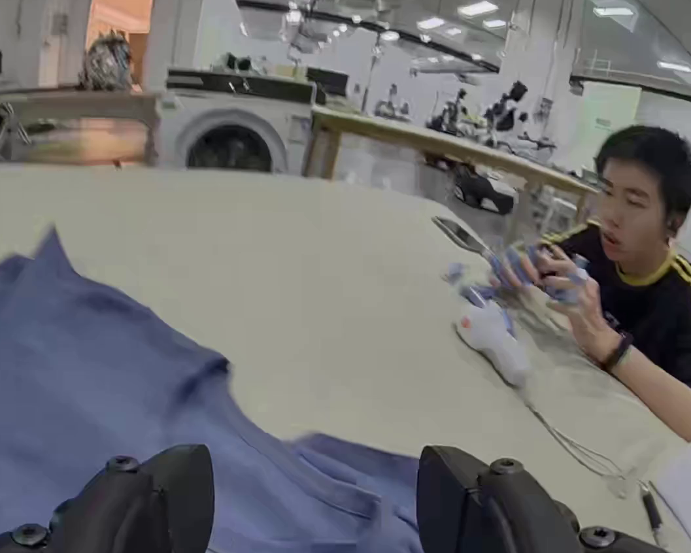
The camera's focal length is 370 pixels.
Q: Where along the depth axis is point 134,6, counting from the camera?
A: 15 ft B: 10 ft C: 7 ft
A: A
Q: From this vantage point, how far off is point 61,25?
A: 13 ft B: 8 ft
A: A
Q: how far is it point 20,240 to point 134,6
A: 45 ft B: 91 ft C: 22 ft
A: C
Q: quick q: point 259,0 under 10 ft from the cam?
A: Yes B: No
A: B
